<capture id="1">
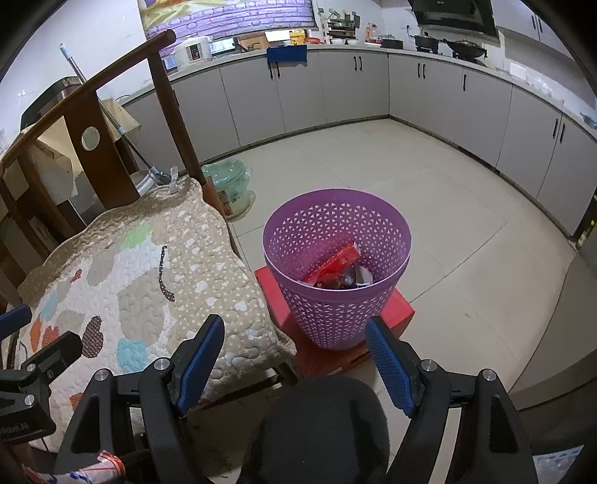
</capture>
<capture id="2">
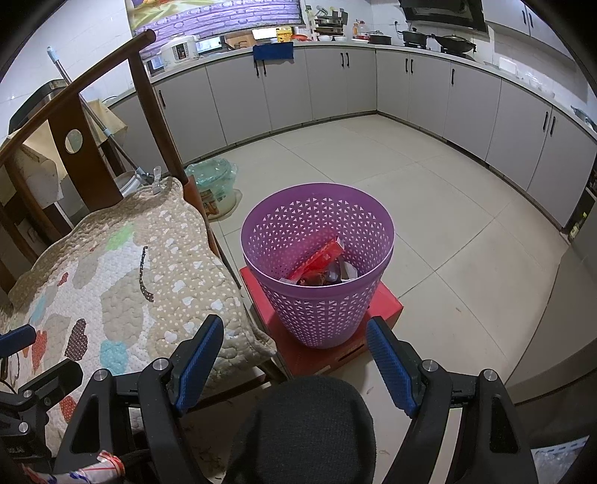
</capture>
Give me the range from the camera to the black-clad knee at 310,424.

About 15.1 cm

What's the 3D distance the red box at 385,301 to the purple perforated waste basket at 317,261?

About 20.1 cm

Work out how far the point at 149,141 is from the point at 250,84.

About 82.1 cm

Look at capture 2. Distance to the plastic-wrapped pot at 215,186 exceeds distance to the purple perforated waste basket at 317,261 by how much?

About 49.0 cm

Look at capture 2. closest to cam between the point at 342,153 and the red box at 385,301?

The red box at 385,301

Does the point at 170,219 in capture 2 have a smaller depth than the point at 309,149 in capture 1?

Yes

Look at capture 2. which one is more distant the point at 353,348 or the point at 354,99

The point at 354,99

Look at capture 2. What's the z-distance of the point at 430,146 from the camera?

About 137.1 cm

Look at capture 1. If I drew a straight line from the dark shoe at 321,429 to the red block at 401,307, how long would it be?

About 40.0 cm

